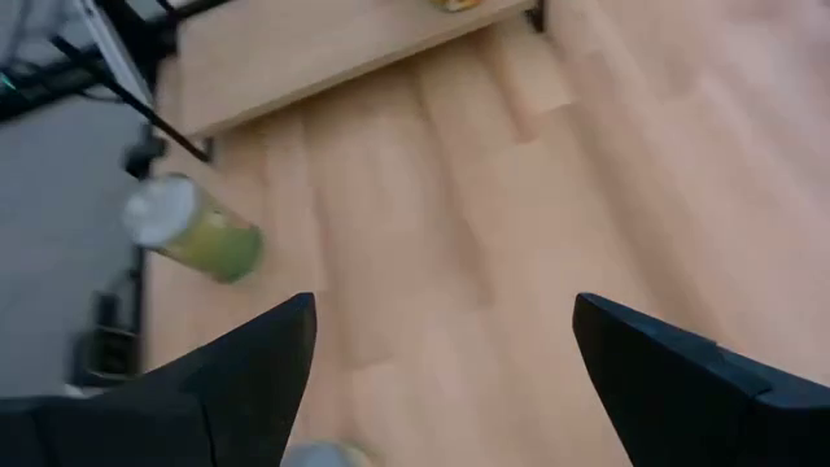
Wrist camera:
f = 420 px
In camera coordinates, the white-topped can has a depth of 34.3 centimeters.
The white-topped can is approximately 6.2 centimeters in width.
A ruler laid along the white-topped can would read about 11.9 centimeters.
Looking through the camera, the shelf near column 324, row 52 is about 44.6 centimeters away.
